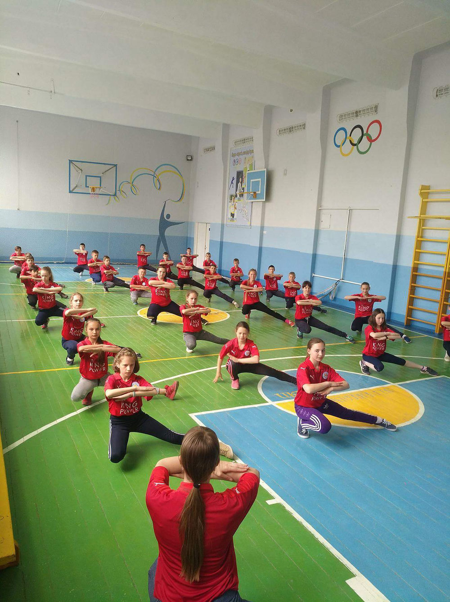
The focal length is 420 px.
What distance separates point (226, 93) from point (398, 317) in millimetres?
8444

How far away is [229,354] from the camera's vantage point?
633 centimetres

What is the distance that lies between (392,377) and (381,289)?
202 inches

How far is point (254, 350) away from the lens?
6.24 meters

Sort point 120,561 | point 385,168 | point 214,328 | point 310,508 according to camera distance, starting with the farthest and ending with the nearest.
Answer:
1. point 385,168
2. point 214,328
3. point 310,508
4. point 120,561

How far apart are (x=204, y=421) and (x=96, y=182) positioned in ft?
58.0

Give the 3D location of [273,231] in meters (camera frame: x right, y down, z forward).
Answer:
(1.87, -2.65, 16.28)

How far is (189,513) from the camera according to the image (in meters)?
1.82

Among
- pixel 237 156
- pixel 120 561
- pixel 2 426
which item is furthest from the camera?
pixel 237 156

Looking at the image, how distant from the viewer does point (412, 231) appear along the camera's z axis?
1109 centimetres

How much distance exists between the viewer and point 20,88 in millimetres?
15453

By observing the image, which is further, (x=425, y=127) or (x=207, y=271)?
(x=207, y=271)

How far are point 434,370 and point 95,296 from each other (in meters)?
9.24

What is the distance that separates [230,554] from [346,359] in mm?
6479

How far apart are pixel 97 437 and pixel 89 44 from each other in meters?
10.4

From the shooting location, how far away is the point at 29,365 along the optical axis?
264 inches

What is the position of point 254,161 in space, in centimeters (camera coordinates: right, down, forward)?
(121, -561, 1709)

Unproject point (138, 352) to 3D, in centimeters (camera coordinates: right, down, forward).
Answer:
(-158, 93, 773)

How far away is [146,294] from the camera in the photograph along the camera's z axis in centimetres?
1209

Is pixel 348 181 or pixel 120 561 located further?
pixel 348 181

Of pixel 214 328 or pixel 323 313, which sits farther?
pixel 323 313

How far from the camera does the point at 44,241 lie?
1972 cm

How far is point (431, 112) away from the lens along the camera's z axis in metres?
10.4
